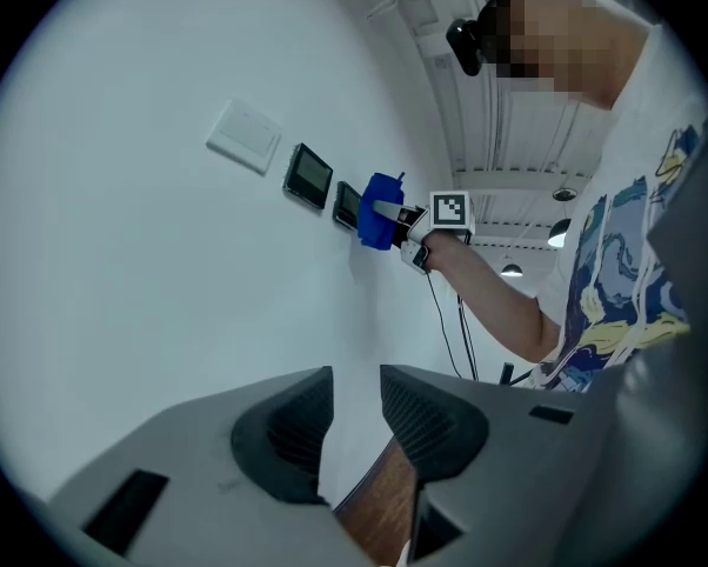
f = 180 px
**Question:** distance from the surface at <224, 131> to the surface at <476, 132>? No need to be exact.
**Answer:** The real-world distance between the surface at <224, 131> and the surface at <476, 132> is approximately 254 centimetres.

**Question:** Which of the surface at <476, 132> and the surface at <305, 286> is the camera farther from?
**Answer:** Comparing the surface at <476, 132> with the surface at <305, 286>, the object at greater depth is the surface at <476, 132>.

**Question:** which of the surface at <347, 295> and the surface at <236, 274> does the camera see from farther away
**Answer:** Out of the surface at <347, 295> and the surface at <236, 274>, the one further from the camera is the surface at <347, 295>.

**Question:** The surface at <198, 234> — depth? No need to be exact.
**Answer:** From the lens, the surface at <198, 234> is about 16 centimetres away.

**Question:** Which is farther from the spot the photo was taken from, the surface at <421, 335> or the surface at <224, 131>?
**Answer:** Measured from the camera, the farther of the surface at <421, 335> and the surface at <224, 131> is the surface at <421, 335>.

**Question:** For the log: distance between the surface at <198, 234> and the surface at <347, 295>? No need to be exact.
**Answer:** The distance separating the surface at <198, 234> and the surface at <347, 295> is roughly 31 centimetres.

